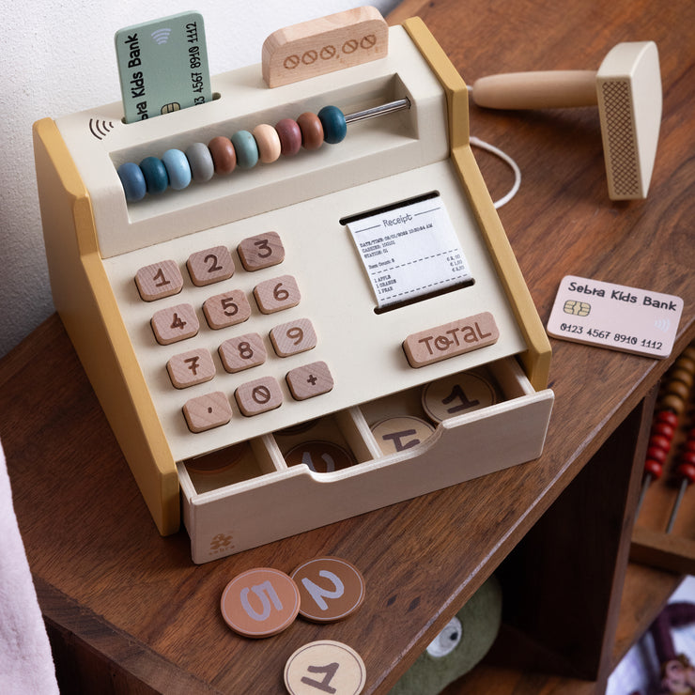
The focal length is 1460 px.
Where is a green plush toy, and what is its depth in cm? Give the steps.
Position in the image: (456, 644)
Opposite edges: (411, 694), (501, 589)
Size in pixels = sqrt((501 - 411)^2 + (694 - 589)^2) = 138 px
True size ≈ 11.6 cm
Depth = focal length * true size / size in pixels = 1460 * 11.6 / 138 = 122.7 cm
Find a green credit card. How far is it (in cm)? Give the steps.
Position in the image: (162, 66)
Opposite edges: (132, 122), (190, 12)
Size in pixels = sqrt((190 - 132)^2 + (122 - 12)^2) = 124 px
True size ≈ 7.2 cm
Depth = focal length * true size / size in pixels = 1460 * 7.2 / 124 = 84.8 cm
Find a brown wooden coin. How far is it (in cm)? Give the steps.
Position in the image: (329, 589)
Opposite edges: (290, 576), (363, 594)
Size in pixels = sqrt((363 - 290)^2 + (594 - 576)^2) = 75 px
True size ≈ 4.3 cm
Depth = focal length * true size / size in pixels = 1460 * 4.3 / 75 = 83.7 cm
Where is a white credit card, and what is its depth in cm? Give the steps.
Position in the image: (615, 316)
Opposite edges: (553, 306), (677, 327)
Size in pixels = sqrt((677 - 553)^2 + (327 - 306)^2) = 126 px
True size ≈ 8.3 cm
Depth = focal length * true size / size in pixels = 1460 * 8.3 / 126 = 96.2 cm
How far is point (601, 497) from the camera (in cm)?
110.8
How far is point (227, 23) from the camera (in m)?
1.089
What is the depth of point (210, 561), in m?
0.849
